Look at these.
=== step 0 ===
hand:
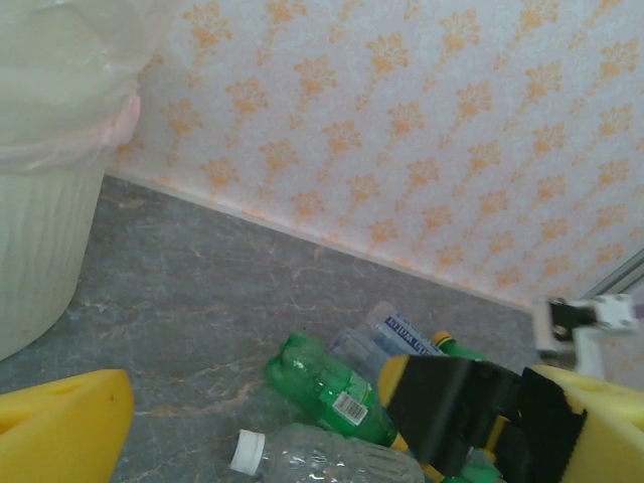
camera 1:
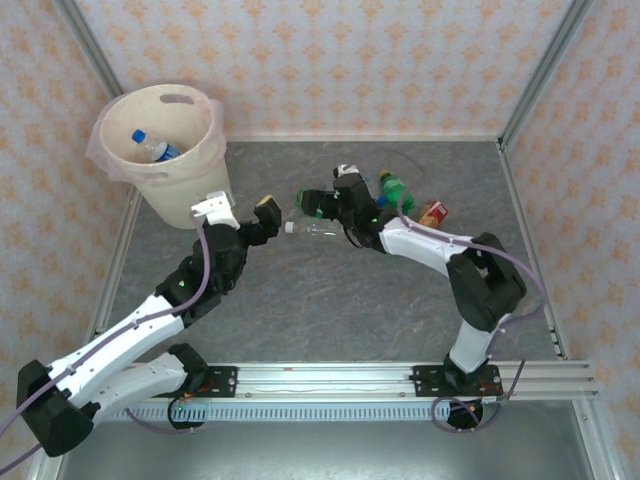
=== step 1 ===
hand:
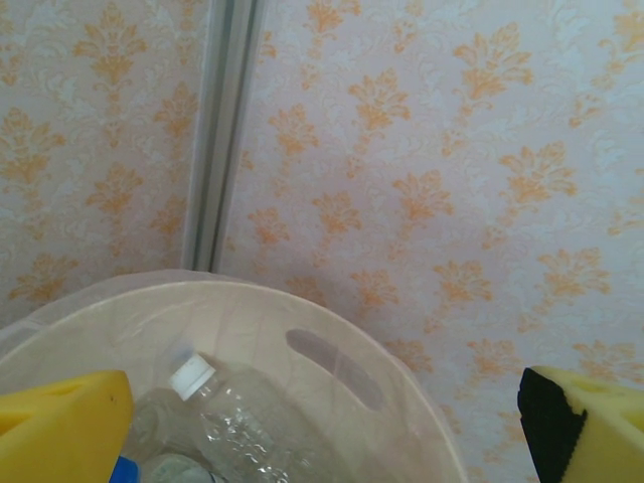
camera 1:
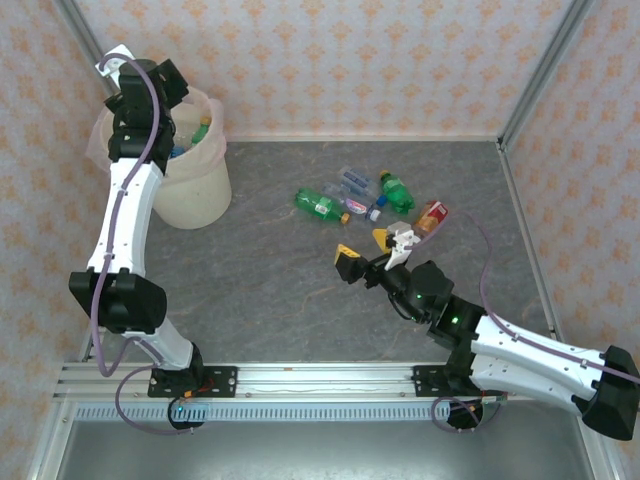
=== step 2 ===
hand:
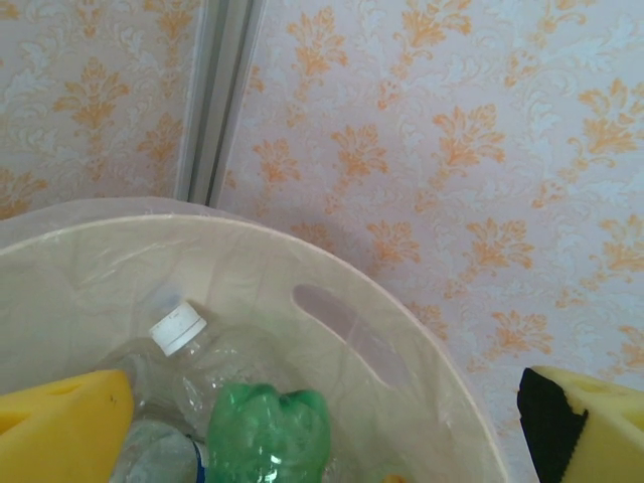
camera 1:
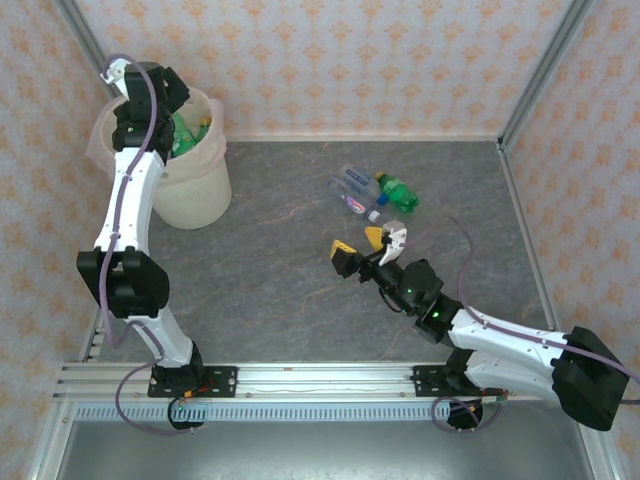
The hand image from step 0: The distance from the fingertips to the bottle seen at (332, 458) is 26.5 cm.
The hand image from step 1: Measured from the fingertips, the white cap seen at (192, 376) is 23.4 cm away.
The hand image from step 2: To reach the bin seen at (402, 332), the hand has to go right.
